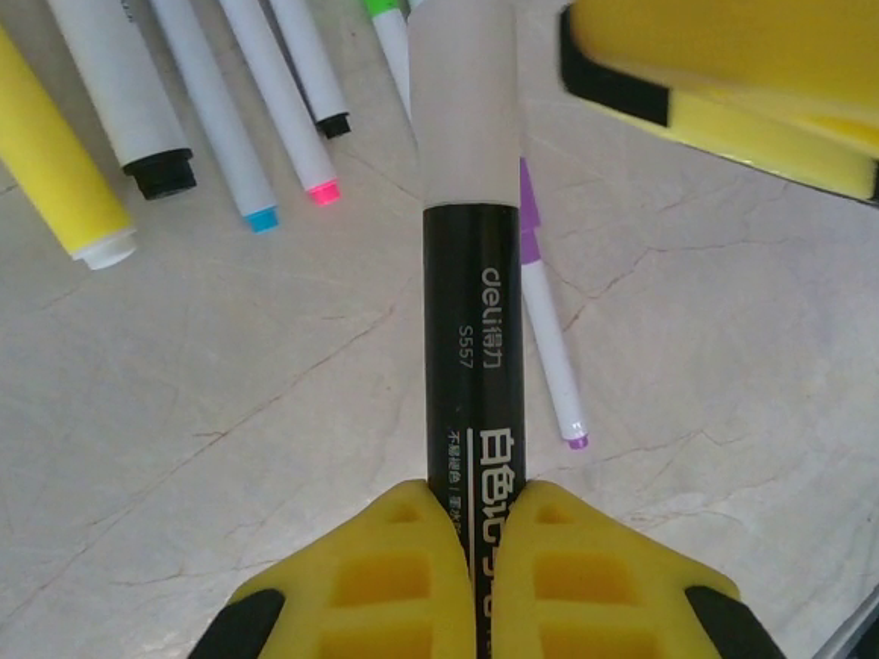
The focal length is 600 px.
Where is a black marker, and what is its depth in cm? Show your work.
Position in the image: (462, 31)
Edges: (426, 324), (522, 320)
Apparent size = sqrt((522 - 426)^2 + (324 - 320)^2) = 96 px
True size ≈ 1.4 cm
Distance from the camera = focal length * true size / apparent size = 600 * 1.4 / 96 = 8.8 cm
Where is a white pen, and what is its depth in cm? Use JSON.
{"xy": [305, 44], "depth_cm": 16.2}
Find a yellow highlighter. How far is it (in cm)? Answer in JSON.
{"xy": [41, 152], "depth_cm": 13.3}
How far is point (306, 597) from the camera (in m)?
0.061
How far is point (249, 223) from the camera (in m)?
0.166
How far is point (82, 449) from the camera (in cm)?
15.0
